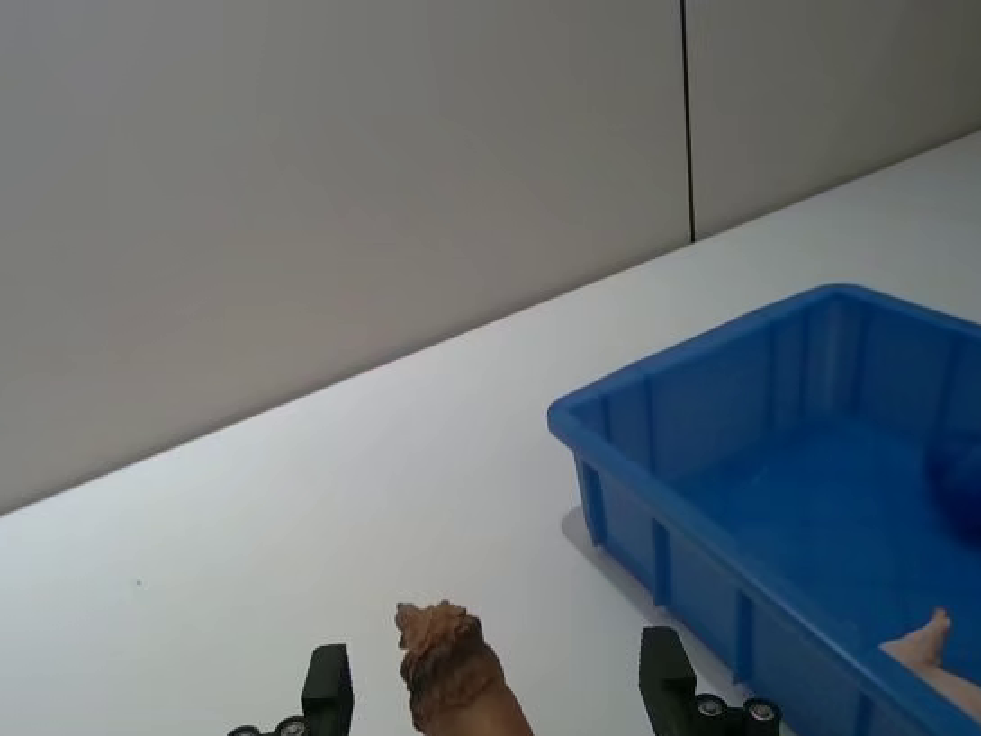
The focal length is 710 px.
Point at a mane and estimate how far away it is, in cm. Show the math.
Pixel: (447, 652)
Edges: (405, 683), (483, 638)
Size in pixels = sqrt((483 - 405)^2 + (683 - 638)^2) = 90 px
Actual size: about 2.6 cm
Depth = focal length * actual size / size in pixels = 710 * 2.6 / 90 = 20.5 cm
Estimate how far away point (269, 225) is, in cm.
46.8
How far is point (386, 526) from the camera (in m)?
0.37
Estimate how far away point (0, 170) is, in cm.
39.3
